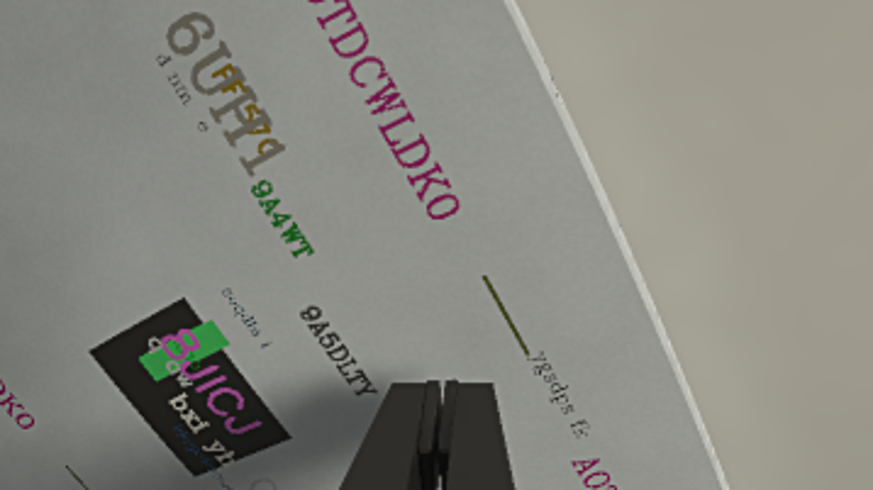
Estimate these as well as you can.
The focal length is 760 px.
fingertips to the box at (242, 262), full move in tool frame pls
Answer in cm. Roughly is fine. 3cm left / 2cm up / 1cm forward
Along the approach vector, what's the offset from the TCP to the spot at (854, 215)? Answer in cm. Roughly is fine. about 3cm
Give me the side offset to the spot at (854, 215), measured from the fingertips. Answer in cm. Roughly is fine. 8cm right
Would the jaws have to travel up or down in the wrist-cam image to be aimed directly at the spot at (854, 215)? up
